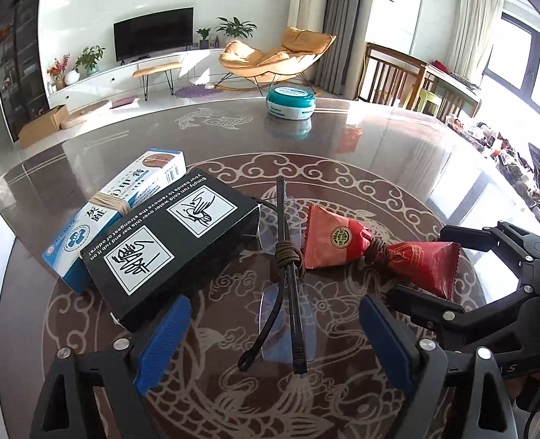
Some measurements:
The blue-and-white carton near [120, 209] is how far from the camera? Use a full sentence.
From the lens, the blue-and-white carton near [120, 209] is about 13.4 cm away.
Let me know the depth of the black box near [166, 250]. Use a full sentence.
Measured from the camera, the black box near [166, 250] is 10.7 cm away.
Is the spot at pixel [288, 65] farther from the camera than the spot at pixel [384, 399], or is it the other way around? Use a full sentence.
Comparing the spot at pixel [288, 65] with the spot at pixel [384, 399], the object at greater depth is the spot at pixel [288, 65].
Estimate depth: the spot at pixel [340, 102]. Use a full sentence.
The distance from the camera to the spot at pixel [340, 102] is 41.8 cm.
